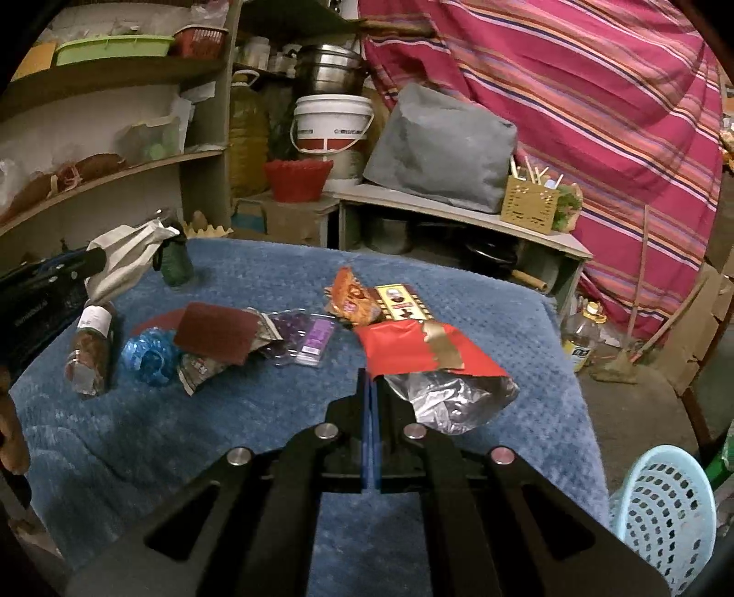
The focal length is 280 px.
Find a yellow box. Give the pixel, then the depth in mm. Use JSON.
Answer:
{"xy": [404, 303], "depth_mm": 344}

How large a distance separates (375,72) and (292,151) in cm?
48.9

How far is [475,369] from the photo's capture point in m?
0.12

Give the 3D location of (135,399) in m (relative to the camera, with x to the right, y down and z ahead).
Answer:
(-0.233, 0.098, 0.198)

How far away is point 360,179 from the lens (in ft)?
3.29

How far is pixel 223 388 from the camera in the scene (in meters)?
0.24

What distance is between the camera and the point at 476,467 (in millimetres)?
66

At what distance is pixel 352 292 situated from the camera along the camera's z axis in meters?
0.31

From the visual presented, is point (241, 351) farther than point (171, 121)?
No

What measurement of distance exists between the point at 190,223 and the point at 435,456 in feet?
3.54

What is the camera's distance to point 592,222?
2.830 ft

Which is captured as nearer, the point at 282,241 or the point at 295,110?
the point at 282,241

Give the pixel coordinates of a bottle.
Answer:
(92,349)

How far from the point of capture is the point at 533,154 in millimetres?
829

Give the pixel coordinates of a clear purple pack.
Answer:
[308,338]

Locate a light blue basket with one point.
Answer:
(665,510)

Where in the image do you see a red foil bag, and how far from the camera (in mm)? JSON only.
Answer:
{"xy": [413, 354], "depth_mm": 133}

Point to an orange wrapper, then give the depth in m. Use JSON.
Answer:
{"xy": [349, 299], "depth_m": 0.298}

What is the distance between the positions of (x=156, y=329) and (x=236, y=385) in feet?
0.35

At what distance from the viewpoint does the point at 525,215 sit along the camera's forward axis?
2.158 ft

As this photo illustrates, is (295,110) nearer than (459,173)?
No

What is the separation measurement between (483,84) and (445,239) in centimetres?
65.1

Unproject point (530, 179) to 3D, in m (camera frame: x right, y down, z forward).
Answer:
(0.449, -0.339, 0.639)
